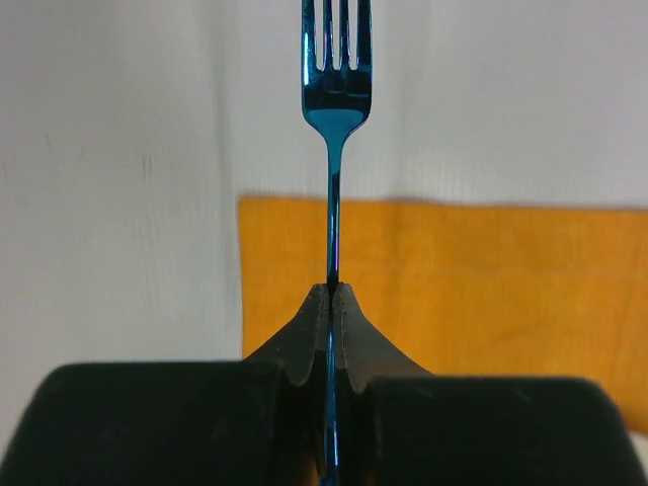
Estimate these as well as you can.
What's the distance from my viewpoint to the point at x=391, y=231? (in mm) The point at x=391, y=231 sits about 263 mm away.
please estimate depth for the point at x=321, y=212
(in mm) The point at x=321, y=212 sits about 256 mm away.
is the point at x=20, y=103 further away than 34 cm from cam no
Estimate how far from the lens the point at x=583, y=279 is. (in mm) I'd say 285 mm.
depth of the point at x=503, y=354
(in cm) Estimated at 29.3 cm.
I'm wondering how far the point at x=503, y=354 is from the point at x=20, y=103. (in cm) ~35.5 cm
